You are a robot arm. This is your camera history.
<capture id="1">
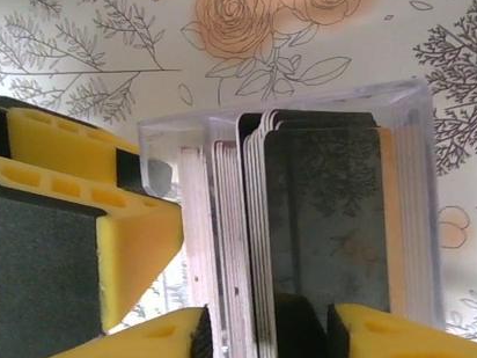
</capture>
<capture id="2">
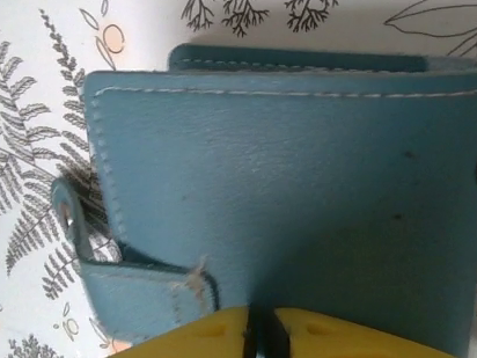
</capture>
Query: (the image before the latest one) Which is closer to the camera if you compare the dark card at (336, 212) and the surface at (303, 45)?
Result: dark card at (336, 212)
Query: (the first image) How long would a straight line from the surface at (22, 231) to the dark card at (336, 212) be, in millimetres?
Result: 75
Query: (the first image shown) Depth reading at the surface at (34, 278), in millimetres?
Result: 117
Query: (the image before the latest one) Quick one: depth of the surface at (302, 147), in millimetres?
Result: 101
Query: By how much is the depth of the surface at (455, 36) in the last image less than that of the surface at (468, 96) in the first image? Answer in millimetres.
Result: 66
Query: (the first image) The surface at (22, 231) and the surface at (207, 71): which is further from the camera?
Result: surface at (207, 71)
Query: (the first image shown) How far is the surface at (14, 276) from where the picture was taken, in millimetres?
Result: 115
